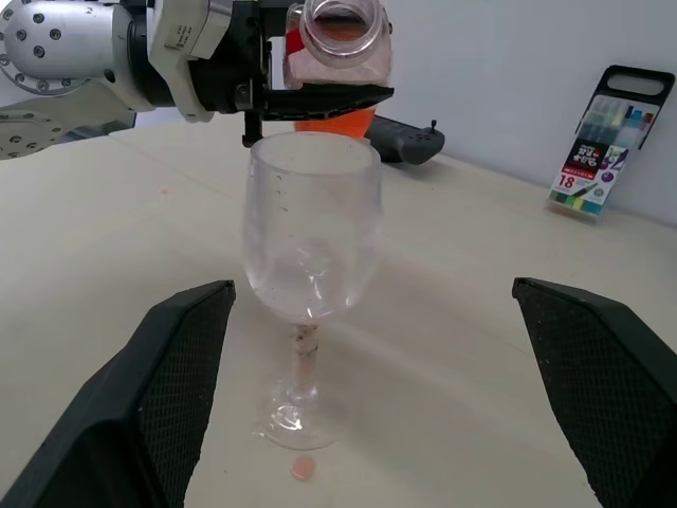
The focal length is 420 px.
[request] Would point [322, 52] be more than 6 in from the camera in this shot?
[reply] yes
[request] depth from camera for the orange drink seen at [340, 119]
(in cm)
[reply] It's 24.8 cm away.
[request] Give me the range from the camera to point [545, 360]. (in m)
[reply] 0.090 m, roughly.
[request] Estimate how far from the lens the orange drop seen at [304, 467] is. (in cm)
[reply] 23.9 cm, roughly.
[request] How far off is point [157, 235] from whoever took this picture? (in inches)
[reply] Approximately 17.2 in.
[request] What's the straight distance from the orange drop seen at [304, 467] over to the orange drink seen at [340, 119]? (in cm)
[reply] It comes to 20.4 cm.
